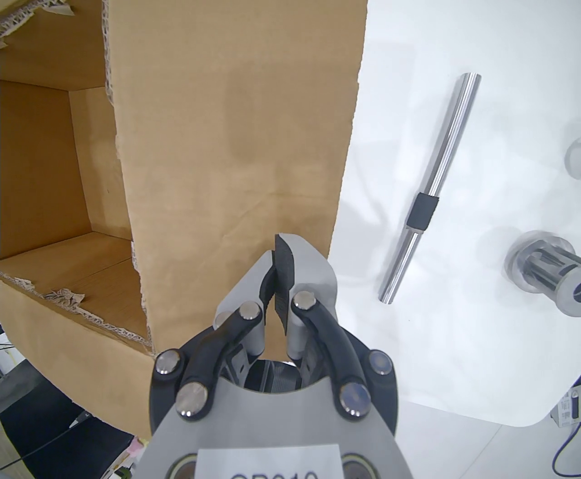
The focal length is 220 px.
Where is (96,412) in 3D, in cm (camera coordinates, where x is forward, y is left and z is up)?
(21.5, 19.5, -18.5)

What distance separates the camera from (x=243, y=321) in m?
0.077

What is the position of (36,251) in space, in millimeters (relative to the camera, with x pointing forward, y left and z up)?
(284, 337, -22)

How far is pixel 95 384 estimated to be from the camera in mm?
200

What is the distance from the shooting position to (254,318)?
7.8cm

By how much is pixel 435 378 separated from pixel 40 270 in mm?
504

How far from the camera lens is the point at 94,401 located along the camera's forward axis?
8.25 inches

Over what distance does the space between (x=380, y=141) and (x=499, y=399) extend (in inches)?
13.65

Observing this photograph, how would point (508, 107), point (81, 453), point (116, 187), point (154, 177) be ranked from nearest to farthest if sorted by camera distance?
point (154, 177) < point (508, 107) < point (116, 187) < point (81, 453)

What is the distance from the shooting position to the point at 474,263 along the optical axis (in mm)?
215

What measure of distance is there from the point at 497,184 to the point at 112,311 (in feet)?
1.243

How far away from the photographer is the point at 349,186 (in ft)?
0.764

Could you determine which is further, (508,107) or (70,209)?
(70,209)

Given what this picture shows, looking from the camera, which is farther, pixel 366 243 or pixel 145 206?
pixel 366 243

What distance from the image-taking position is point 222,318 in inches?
3.16

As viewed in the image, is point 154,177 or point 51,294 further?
point 51,294

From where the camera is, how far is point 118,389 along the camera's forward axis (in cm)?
19.0

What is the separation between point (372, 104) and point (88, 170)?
1.345 ft

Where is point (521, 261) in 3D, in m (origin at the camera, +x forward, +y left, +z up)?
(0.190, -0.225, -0.024)

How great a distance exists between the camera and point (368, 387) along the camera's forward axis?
61 mm

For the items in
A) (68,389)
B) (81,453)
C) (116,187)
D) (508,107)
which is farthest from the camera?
(81,453)

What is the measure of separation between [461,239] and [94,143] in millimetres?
489

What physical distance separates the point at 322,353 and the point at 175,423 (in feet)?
0.141
